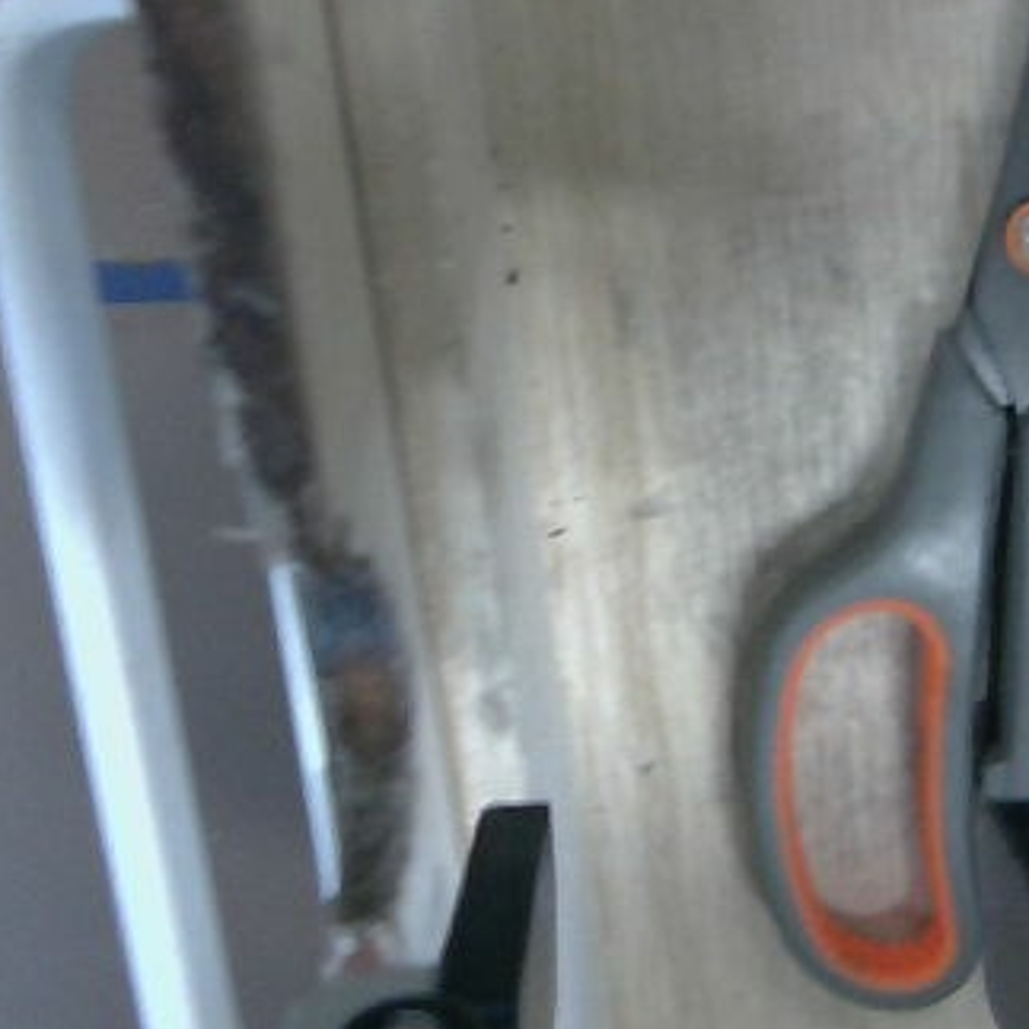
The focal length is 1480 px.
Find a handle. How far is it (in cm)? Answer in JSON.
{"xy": [915, 565], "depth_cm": 20.8}
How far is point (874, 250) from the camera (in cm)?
20.7
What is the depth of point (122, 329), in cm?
33.8
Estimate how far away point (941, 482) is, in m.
0.207
